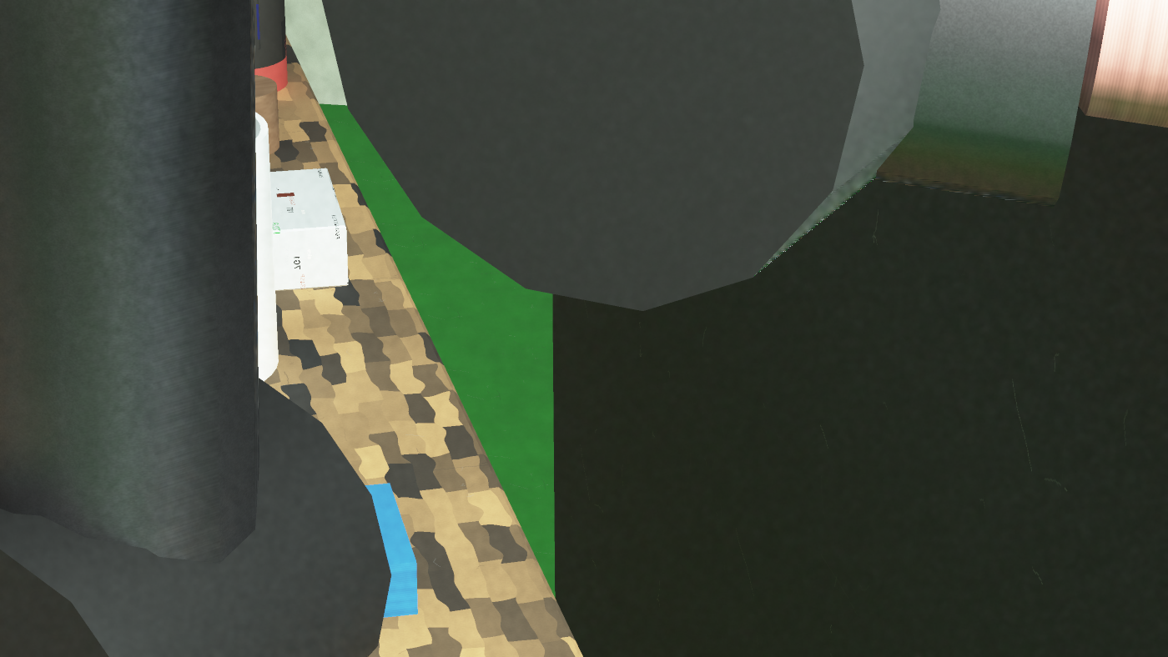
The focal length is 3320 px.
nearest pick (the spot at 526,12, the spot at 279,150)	spot at 526,12
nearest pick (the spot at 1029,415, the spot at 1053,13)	spot at 1053,13
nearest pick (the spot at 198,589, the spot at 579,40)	spot at 579,40
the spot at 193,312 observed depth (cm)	82.6
